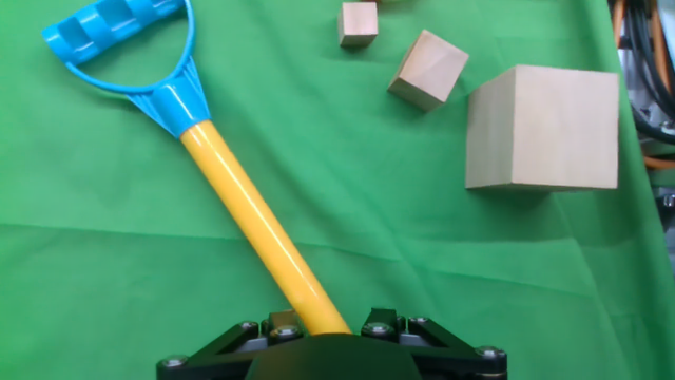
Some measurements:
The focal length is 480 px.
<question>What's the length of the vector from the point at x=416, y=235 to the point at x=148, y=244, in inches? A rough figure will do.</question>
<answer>around 6 in</answer>
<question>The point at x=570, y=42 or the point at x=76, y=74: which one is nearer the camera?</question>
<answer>the point at x=76, y=74</answer>
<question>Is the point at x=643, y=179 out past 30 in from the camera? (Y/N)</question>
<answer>N</answer>
